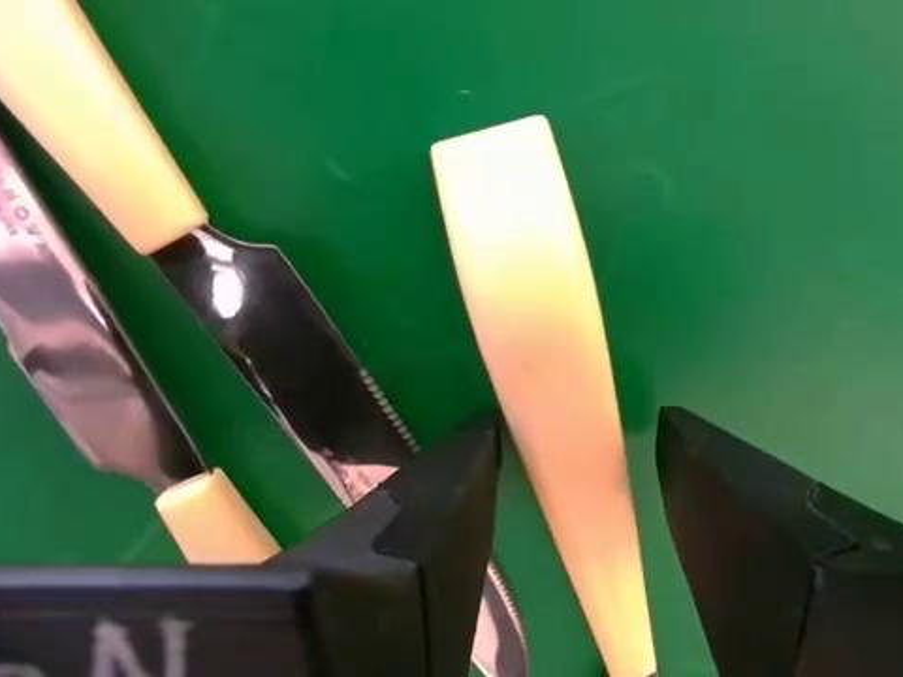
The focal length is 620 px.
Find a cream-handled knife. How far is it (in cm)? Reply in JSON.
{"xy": [104, 113], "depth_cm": 7.9}
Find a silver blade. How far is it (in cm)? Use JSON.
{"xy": [47, 358], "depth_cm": 8.8}
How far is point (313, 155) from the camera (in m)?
0.09
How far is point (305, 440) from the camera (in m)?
0.10
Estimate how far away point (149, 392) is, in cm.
9.3
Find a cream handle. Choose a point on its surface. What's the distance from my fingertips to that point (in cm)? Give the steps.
Where the fingertips would meet: at (593, 444), depth ≈ 10.9 cm
Cream handle: at (527, 322), depth ≈ 9.3 cm
Forward = object depth - fingertip depth = 9.3 - 10.9 = -1.6 cm
Right of the fingertips ≈ -1.1 cm
Down from the fingertips ≈ -2.1 cm
Total distance = √(forward² + right² + down²) = √((-1.6)² + (-1.1)² + (-2.1)²) = 2.9 cm
